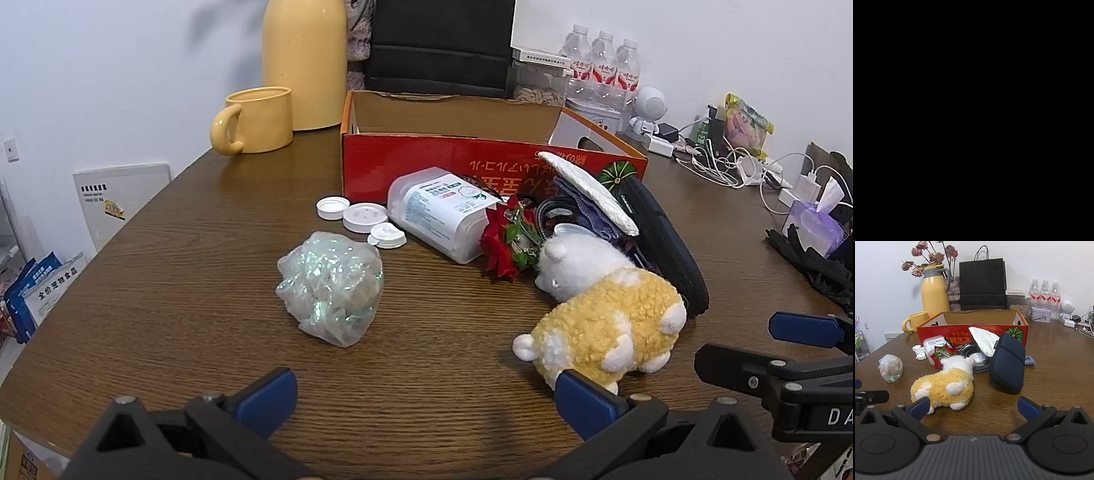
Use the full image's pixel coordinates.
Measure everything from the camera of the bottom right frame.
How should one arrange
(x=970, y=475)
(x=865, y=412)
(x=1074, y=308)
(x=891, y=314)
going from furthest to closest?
(x=891, y=314), (x=1074, y=308), (x=865, y=412), (x=970, y=475)

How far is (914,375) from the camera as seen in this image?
29.9 centimetres

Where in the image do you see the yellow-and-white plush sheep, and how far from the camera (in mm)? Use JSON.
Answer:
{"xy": [943, 388], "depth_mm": 189}

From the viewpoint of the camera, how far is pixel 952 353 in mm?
304

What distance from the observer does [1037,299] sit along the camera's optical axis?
0.641m

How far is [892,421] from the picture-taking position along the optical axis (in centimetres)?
7.3

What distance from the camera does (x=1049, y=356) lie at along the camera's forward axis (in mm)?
335

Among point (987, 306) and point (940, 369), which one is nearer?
point (940, 369)

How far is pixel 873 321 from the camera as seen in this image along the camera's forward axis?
1.195 meters

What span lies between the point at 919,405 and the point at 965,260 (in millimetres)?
877

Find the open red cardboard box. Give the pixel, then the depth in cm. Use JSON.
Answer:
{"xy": [1019, 329], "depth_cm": 34.2}

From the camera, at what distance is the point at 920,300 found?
91.8cm

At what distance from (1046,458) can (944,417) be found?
18.6 centimetres

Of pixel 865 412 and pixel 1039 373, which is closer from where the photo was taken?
pixel 865 412

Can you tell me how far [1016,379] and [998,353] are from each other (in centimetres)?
5.6

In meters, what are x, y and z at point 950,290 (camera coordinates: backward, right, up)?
(-0.695, -0.138, 0.396)

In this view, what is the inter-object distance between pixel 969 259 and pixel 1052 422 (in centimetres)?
89.6

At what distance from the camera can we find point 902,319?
3.484ft

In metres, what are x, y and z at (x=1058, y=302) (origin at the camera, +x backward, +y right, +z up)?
(-0.606, 0.460, 0.322)
